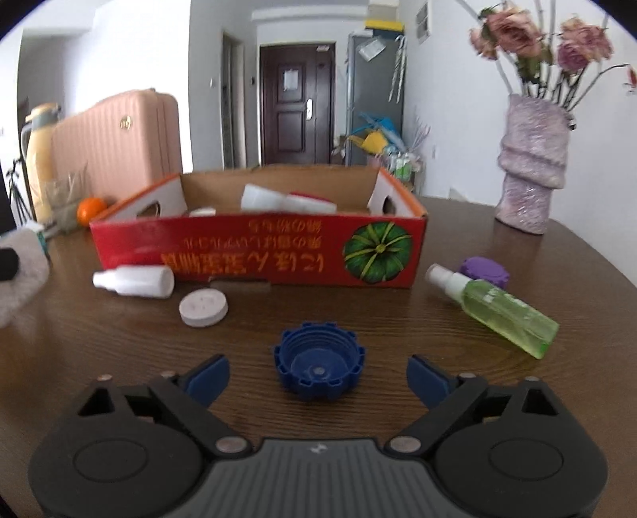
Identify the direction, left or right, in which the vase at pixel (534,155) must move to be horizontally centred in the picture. left
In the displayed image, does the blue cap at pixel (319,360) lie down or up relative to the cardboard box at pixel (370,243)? down
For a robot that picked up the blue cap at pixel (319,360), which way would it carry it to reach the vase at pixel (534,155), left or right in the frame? right
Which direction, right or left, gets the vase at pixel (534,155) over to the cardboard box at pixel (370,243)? left
